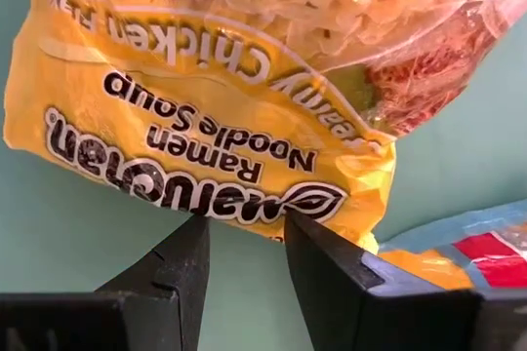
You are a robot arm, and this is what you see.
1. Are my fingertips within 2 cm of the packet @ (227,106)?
No.
